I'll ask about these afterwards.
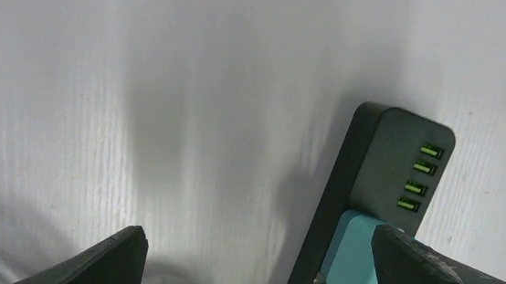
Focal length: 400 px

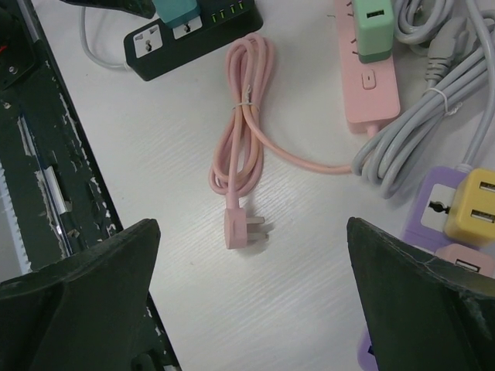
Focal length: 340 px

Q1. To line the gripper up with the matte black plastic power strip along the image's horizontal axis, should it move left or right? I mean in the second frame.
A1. left

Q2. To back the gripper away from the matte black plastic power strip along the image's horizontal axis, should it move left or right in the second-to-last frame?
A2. left

